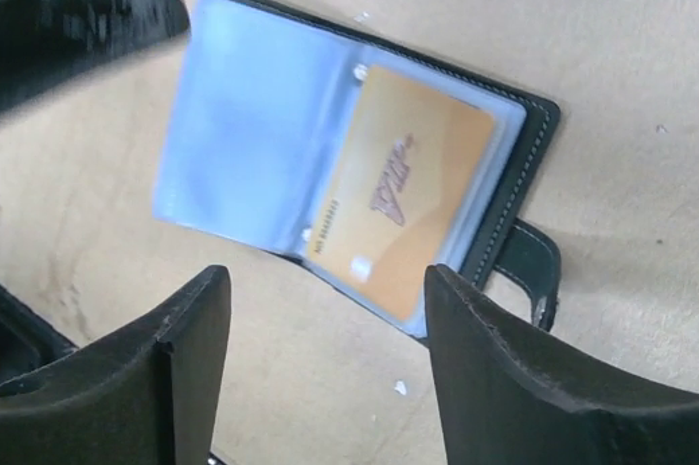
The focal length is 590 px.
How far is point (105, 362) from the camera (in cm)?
8.5
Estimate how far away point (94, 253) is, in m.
0.357
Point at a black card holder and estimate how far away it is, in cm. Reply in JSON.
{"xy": [512, 250], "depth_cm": 20.8}
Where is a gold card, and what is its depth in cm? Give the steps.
Location: (418, 136)
Endpoints: (352, 286), (435, 91)
Span in pixels = √((435 − 352)² + (286 − 91)²) = 212 px
True span ≈ 8.4 cm
Depth = focal length × true span ÷ span in pixels = 590 × 8.4 ÷ 212 = 23.4 cm
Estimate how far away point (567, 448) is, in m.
0.060
